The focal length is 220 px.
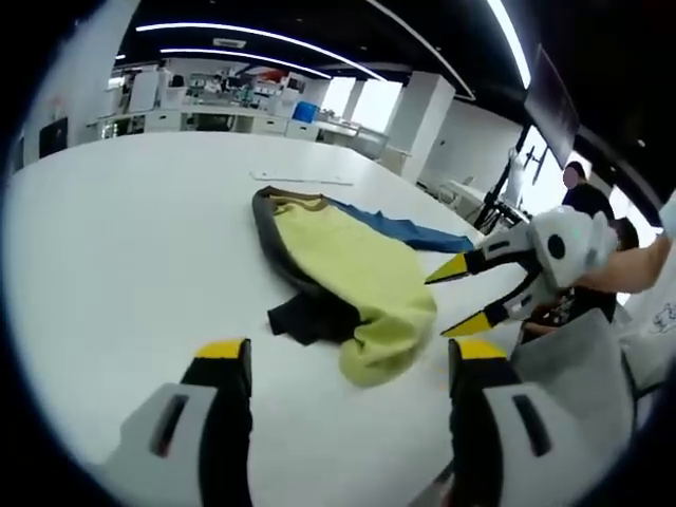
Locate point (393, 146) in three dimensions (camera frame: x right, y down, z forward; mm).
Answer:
(971, -2171, 4358)

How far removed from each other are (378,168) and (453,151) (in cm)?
464.7

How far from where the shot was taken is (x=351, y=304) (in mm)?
208

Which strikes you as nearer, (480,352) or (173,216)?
(480,352)

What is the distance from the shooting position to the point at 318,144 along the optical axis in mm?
1096

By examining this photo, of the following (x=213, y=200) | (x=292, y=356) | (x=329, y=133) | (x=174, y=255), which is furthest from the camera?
(x=329, y=133)

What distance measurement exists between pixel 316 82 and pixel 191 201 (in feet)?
26.362

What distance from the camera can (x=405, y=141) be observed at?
13.583 feet

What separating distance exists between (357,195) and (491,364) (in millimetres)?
541

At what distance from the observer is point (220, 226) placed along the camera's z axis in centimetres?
28.6

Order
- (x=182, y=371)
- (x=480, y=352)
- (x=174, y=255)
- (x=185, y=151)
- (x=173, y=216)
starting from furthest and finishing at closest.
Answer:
1. (x=185, y=151)
2. (x=173, y=216)
3. (x=174, y=255)
4. (x=182, y=371)
5. (x=480, y=352)

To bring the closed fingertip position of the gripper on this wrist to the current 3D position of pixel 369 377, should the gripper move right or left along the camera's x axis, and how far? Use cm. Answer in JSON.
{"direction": "right", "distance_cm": 2.2}

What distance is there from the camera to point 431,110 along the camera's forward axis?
12.173 ft

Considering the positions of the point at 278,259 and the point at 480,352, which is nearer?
the point at 480,352

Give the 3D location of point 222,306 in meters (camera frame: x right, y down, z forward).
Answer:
(-0.124, 0.058, 0.189)

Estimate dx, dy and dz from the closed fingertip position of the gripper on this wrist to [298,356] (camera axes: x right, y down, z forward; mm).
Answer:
(-42, 47, 55)

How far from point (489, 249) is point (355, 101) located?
23.260ft

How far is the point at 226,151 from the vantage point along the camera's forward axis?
1.888ft

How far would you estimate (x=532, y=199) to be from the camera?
293.9cm

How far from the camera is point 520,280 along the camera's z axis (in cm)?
52.3

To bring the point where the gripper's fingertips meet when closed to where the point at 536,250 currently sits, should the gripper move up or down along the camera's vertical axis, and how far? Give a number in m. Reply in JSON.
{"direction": "up", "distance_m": 0.047}

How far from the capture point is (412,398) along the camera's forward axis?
172 mm

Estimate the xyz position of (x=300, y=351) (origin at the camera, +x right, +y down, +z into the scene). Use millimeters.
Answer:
(-43, 94, 184)

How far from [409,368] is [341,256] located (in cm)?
16.1

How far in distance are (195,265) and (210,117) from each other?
3.247 metres

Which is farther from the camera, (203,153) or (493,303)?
(203,153)

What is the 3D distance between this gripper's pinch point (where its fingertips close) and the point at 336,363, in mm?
83
